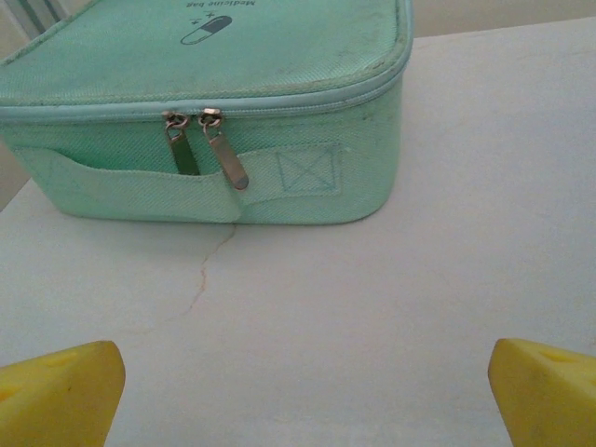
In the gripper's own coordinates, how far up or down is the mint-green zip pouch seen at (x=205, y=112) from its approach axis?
4.6 cm up
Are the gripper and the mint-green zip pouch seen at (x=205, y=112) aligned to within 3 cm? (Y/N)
N
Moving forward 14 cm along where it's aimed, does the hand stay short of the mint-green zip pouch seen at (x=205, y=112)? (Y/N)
N
